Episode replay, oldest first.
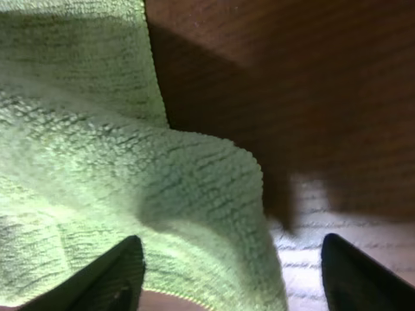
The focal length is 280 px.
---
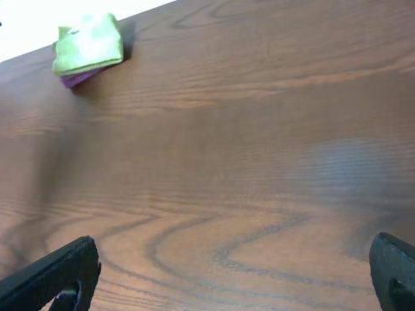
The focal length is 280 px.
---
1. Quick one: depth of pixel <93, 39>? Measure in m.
0.625
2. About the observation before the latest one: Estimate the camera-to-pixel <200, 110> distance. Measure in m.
0.116
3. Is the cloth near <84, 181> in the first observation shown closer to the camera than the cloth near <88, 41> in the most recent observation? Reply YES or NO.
YES.
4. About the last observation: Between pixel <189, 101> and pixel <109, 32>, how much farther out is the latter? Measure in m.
0.151
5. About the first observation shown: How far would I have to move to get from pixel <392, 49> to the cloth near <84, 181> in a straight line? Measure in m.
0.108
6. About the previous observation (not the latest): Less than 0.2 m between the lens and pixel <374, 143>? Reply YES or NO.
YES.
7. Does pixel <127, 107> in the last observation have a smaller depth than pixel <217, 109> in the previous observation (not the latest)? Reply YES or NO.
NO.
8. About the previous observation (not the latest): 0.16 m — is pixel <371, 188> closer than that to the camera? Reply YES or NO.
YES.
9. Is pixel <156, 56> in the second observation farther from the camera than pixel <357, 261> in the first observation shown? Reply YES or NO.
YES.
